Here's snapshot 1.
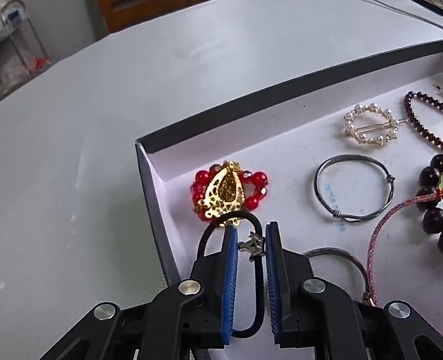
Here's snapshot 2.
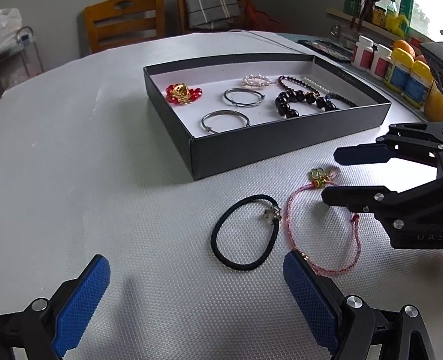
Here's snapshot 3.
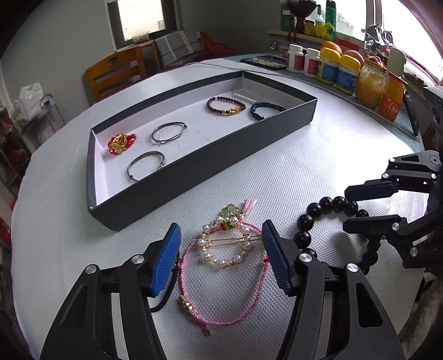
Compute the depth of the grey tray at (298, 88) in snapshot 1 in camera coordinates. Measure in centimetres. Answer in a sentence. The photo places the grey tray at (298, 88) in snapshot 1 at a depth of 16.4 cm.
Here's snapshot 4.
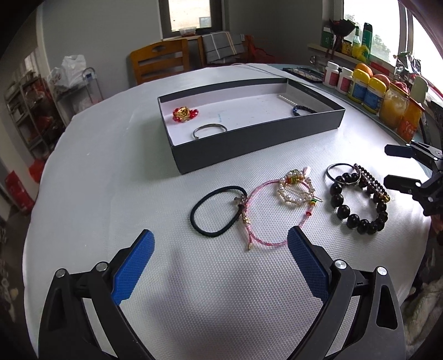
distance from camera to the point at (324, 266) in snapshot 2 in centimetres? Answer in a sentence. The point at (324, 266) in snapshot 2 is at a depth of 13.7 cm.
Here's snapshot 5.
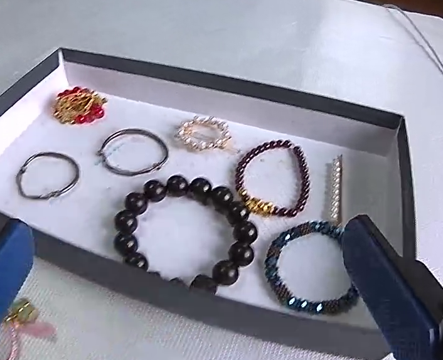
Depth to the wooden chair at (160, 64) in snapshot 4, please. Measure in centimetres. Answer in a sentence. From where the picture was taken, the wooden chair at (160, 64) in snapshot 4 is about 93.2 cm away.
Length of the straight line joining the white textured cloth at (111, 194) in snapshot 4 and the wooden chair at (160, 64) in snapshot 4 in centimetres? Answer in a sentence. The wooden chair at (160, 64) in snapshot 4 lies at a distance from the white textured cloth at (111, 194) in snapshot 4 of about 117.4 cm.
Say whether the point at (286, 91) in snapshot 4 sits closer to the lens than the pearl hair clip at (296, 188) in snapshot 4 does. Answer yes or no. no
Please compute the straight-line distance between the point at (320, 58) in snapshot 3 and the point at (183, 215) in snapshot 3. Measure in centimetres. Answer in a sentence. The point at (320, 58) in snapshot 3 and the point at (183, 215) in snapshot 3 are 50.8 cm apart.
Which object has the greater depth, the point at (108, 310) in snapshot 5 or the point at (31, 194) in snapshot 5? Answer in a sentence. Between the point at (108, 310) in snapshot 5 and the point at (31, 194) in snapshot 5, the one lying at greater depth is the point at (31, 194) in snapshot 5.
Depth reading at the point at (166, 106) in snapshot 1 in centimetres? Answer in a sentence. The distance between the lens and the point at (166, 106) in snapshot 1 is 23.4 cm.
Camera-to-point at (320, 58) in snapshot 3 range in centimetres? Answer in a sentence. The point at (320, 58) in snapshot 3 is at a depth of 31.2 cm.
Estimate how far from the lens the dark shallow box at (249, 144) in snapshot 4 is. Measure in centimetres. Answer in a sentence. The camera sees the dark shallow box at (249, 144) in snapshot 4 at a depth of 19.8 cm.
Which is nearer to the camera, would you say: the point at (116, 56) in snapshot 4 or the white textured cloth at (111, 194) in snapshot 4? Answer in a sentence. Of the point at (116, 56) in snapshot 4 and the white textured cloth at (111, 194) in snapshot 4, nearest the camera position is the white textured cloth at (111, 194) in snapshot 4.
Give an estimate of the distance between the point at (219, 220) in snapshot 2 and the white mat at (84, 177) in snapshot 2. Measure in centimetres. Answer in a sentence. The white mat at (84, 177) in snapshot 2 lies at a distance from the point at (219, 220) in snapshot 2 of about 12.3 cm.
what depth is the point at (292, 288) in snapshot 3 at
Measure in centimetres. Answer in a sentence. The distance from the camera to the point at (292, 288) in snapshot 3 is 6.0 cm.
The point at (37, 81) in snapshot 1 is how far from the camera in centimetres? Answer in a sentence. The point at (37, 81) in snapshot 1 sits 35.8 cm from the camera.
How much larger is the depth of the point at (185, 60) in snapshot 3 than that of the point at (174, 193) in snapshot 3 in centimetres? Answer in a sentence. Subtracting the depth of the point at (174, 193) in snapshot 3 from that of the point at (185, 60) in snapshot 3 gives 78.5 cm.
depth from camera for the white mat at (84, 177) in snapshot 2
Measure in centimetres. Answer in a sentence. The depth of the white mat at (84, 177) in snapshot 2 is 17.6 cm.
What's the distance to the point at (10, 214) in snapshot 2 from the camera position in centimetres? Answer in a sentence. The depth at the point at (10, 214) in snapshot 2 is 14.1 cm.
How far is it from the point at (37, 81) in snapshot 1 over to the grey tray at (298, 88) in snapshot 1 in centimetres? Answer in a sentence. In the real scene, the point at (37, 81) in snapshot 1 and the grey tray at (298, 88) in snapshot 1 are separated by 41.3 cm, point to point.
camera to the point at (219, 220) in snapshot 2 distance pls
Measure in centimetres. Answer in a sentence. From the lens, the point at (219, 220) in snapshot 2 is about 15.5 cm away.
